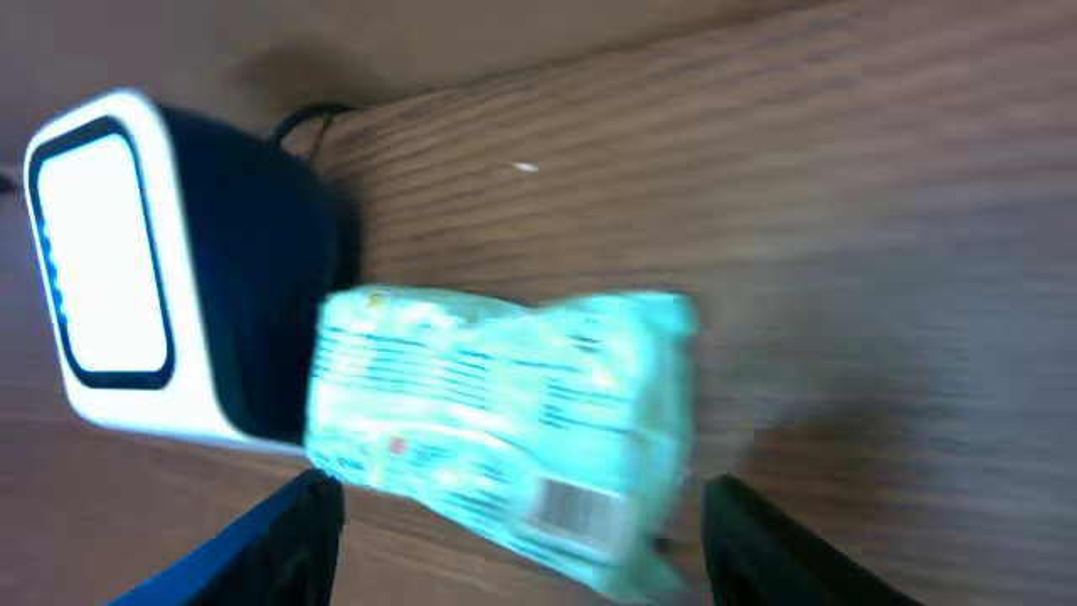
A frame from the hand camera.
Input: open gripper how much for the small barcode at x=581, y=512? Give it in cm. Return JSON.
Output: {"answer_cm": 1.4}
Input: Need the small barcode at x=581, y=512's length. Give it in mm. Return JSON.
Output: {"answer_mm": 23}
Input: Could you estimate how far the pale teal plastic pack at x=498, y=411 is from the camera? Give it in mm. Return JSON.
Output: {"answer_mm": 157}
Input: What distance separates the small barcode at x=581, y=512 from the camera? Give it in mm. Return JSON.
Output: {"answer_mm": 148}
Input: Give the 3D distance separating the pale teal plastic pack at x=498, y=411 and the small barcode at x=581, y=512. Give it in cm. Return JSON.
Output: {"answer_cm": 3.6}
